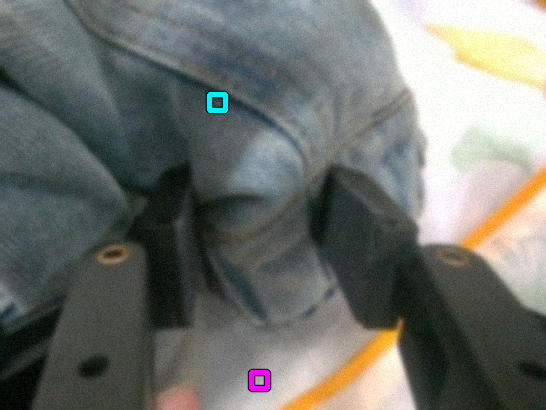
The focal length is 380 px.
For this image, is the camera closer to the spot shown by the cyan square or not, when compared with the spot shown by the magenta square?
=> Yep
